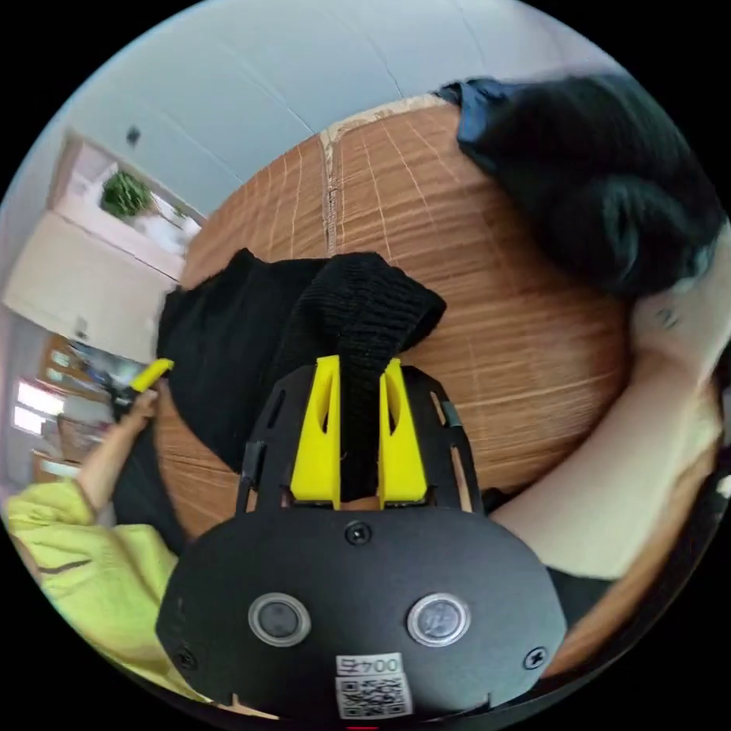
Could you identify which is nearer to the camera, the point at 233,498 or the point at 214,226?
the point at 233,498

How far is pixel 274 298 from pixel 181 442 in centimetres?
48.0

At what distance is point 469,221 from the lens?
0.926ft

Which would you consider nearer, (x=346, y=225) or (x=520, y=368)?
(x=520, y=368)

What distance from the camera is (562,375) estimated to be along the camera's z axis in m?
0.202

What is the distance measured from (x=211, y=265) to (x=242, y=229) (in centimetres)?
17.2

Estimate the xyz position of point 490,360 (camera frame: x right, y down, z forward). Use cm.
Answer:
(15.0, -0.6, 24.1)

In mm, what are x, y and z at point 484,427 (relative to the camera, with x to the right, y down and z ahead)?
(138, 72, 228)

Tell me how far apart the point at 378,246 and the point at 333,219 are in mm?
142

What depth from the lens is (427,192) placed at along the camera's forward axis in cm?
32.0

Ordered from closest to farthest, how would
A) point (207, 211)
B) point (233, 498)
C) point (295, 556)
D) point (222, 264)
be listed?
point (295, 556) → point (233, 498) → point (222, 264) → point (207, 211)

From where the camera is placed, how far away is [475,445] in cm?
22.7

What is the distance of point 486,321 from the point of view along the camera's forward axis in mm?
251

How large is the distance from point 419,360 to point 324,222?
350 millimetres

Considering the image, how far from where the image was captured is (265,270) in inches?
15.15

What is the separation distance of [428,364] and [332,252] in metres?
0.269

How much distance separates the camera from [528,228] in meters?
0.243

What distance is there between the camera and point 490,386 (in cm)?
23.6

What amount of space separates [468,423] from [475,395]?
34 millimetres

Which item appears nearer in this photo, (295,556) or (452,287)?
(295,556)

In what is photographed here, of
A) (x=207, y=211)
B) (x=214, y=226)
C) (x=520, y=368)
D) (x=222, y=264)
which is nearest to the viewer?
(x=520, y=368)

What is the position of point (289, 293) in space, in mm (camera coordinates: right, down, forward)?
(-124, -118, 339)

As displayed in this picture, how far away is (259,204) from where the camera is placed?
1.982 ft
